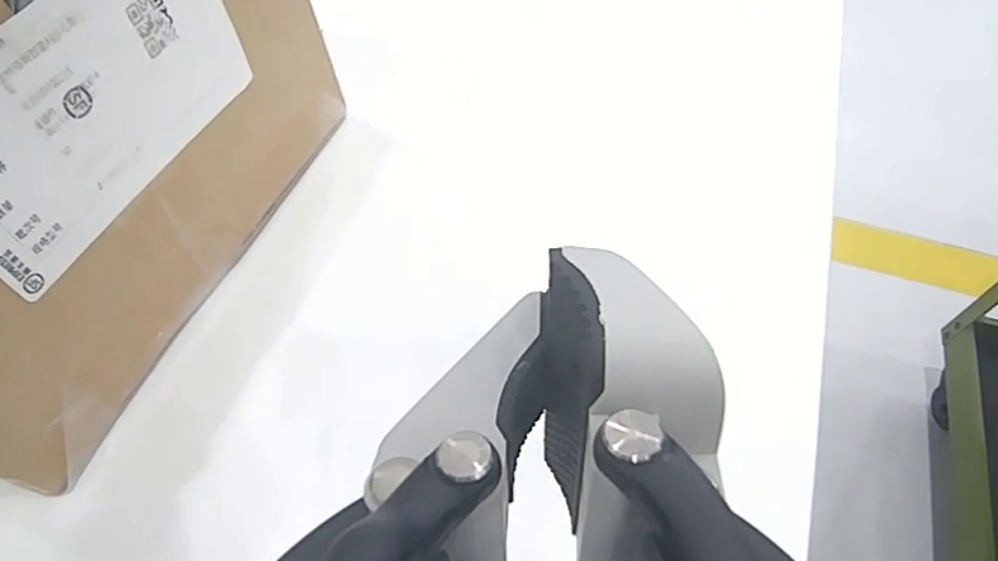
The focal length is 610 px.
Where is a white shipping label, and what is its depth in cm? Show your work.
Location: (36, 137)
Opposite edges: (10, 19), (161, 169)
Apparent size = √((161 - 10)² + (169 - 19)²) = 213 px
Physical size ≈ 7.2 cm
Distance = focal length × physical size / apparent size = 610 × 7.2 / 213 = 20.6 cm
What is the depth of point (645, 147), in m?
0.340
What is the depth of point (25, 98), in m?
0.181
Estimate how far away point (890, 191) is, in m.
1.125
